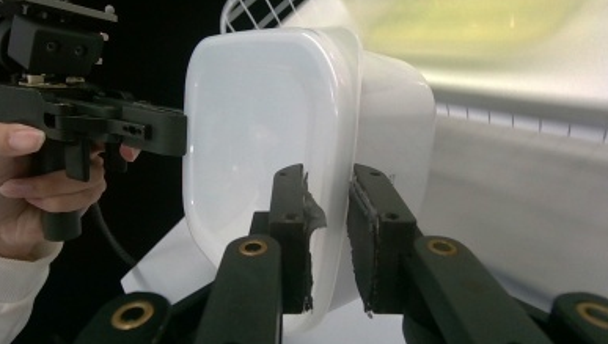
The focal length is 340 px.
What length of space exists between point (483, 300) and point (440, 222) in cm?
30.4

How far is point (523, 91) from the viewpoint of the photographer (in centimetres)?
14.8

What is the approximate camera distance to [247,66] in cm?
14.2

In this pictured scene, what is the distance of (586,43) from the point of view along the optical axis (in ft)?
0.491

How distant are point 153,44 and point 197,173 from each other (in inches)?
42.03

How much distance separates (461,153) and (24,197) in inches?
15.38

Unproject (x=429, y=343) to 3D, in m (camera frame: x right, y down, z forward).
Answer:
(0.025, 0.034, 0.067)

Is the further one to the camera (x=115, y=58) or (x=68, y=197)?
(x=115, y=58)

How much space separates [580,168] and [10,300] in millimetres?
499

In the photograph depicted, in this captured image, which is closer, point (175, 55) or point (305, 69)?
point (305, 69)

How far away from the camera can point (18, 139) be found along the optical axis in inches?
7.05

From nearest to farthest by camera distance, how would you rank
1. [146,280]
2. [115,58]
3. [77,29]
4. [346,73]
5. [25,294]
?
[346,73], [77,29], [25,294], [146,280], [115,58]

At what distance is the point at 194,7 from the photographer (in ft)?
3.668

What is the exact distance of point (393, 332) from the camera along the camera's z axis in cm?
30.5

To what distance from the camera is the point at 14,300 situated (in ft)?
0.909

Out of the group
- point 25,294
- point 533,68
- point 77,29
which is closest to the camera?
point 533,68

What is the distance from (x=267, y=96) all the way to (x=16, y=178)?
19.6 centimetres

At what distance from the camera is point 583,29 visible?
0.156 m

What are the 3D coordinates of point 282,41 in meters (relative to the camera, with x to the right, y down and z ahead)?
(-0.007, -0.043, 0.112)

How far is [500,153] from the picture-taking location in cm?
35.4

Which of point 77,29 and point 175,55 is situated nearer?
point 77,29

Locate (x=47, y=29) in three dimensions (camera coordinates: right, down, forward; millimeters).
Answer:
(-158, -88, 206)

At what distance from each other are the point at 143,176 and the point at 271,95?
1200 mm
